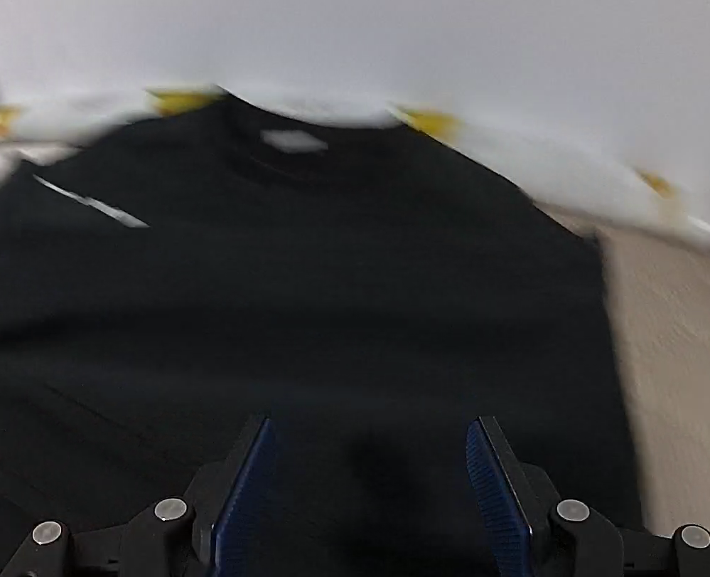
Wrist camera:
(1) Which is the closer of the two, point column 237, row 160 or point column 320, row 568?
Solution: Point column 320, row 568 is in front.
(2) Which is the closer of the two, point column 227, row 311 or point column 321, row 226?
Solution: Point column 227, row 311 is in front.
(3) Which is the closer of the two, point column 106, row 287 or point column 450, row 512?
Solution: Point column 450, row 512 is in front.
(4) How far from point column 320, row 568 is point column 227, row 311? Report lengths in centimeters.
Solution: Approximately 12.9 cm.
